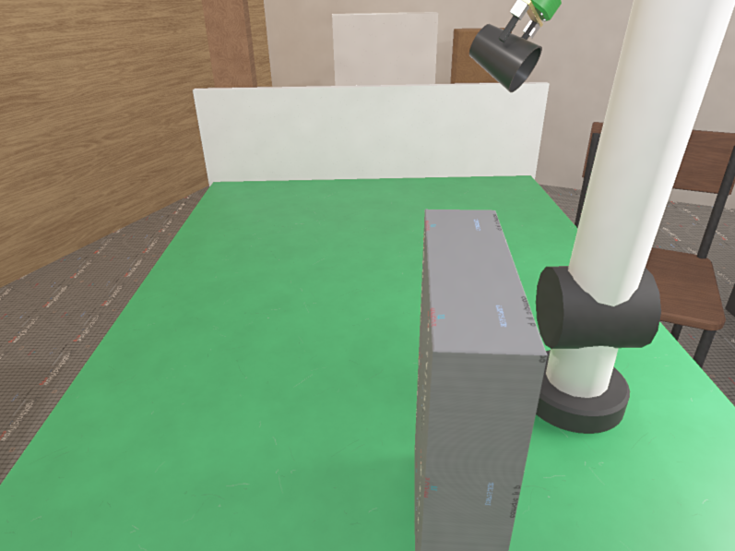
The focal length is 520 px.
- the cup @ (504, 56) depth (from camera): 34.6 inches.
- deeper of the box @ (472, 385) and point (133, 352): Point (133, 352).
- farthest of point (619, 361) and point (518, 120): Point (518, 120).
